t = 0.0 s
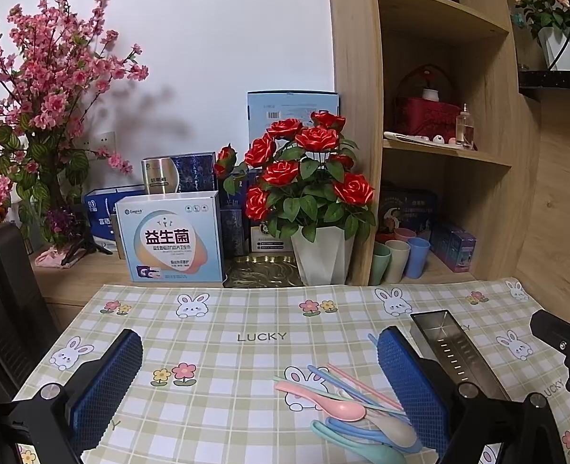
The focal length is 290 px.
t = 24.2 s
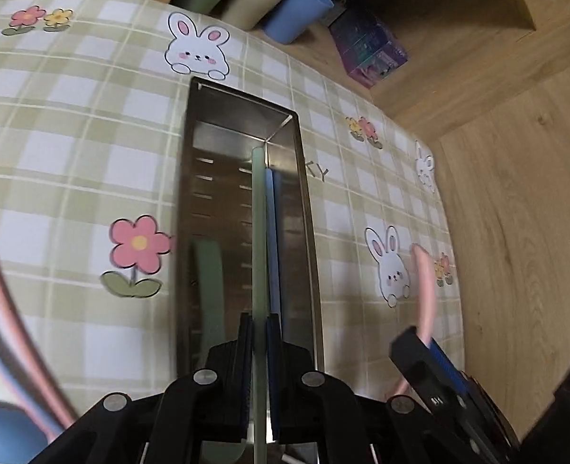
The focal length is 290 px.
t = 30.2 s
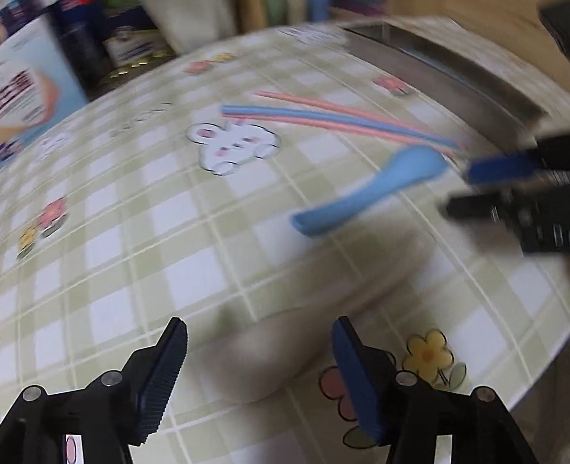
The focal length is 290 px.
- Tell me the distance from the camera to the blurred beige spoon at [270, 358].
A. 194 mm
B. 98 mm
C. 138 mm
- C
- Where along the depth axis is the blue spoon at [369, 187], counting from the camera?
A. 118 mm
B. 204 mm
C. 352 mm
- B
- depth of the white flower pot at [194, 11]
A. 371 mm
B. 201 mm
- A
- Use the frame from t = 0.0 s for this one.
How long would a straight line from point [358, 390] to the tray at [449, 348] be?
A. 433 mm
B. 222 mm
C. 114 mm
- B
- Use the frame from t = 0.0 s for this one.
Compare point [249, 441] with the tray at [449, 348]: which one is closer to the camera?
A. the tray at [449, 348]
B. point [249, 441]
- B
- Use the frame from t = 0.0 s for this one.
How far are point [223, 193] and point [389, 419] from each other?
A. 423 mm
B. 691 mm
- B
